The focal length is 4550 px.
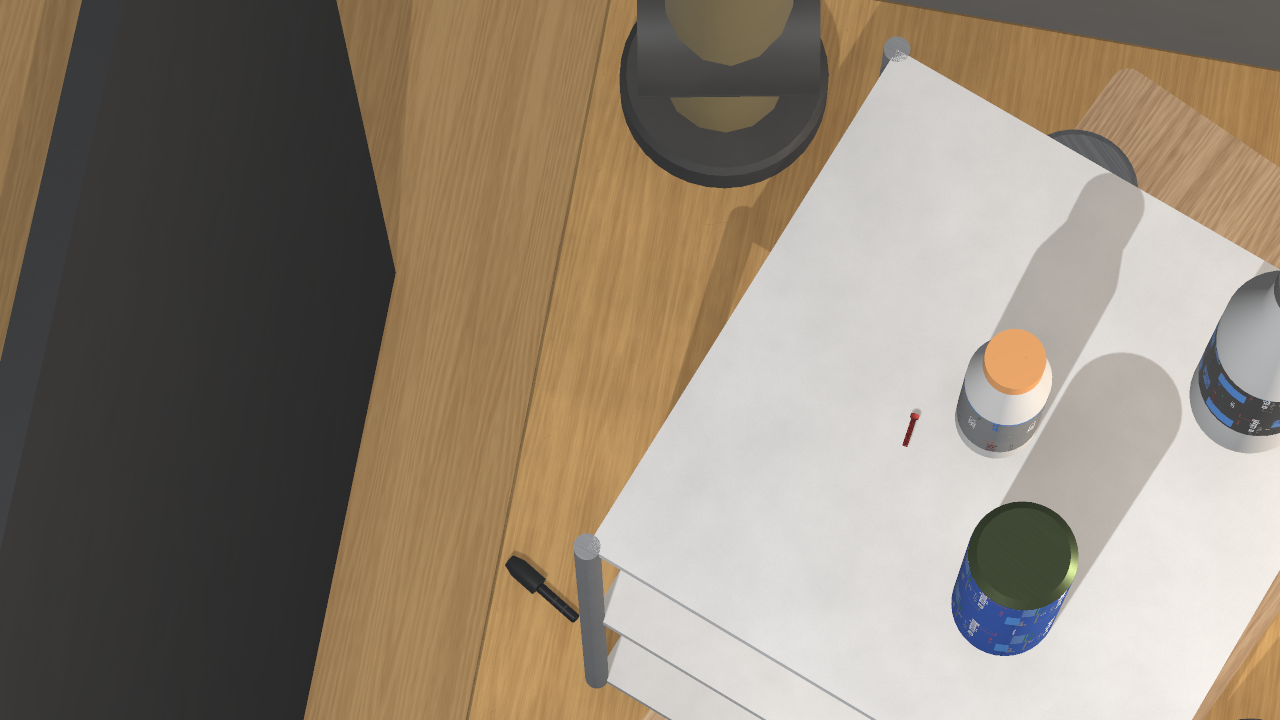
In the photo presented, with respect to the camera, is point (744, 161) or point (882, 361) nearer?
point (882, 361)

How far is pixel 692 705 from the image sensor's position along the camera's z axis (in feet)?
8.78

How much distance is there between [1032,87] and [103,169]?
0.73 meters

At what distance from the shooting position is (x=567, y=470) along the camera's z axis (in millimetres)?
2718

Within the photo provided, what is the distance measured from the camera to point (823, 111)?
275.3 cm

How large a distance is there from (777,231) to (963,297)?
425mm

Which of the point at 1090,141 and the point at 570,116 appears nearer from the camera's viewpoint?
the point at 1090,141

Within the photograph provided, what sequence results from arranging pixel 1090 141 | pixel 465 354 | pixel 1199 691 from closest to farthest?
pixel 1199 691 → pixel 1090 141 → pixel 465 354

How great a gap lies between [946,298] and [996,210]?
5.4cm

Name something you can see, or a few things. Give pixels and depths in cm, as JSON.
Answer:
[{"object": "plug", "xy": [538, 585], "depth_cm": 269.1}]

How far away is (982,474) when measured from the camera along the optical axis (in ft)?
7.60

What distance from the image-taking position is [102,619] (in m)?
2.51

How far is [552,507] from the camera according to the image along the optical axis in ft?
8.90

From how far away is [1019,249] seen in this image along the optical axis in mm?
2344

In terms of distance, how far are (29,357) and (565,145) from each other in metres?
1.59

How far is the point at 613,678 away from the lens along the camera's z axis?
2.68 m

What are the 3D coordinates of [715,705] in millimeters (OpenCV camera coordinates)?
(44, 203, 2674)

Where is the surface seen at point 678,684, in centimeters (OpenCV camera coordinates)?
(2.3, 19.1, 267.7)
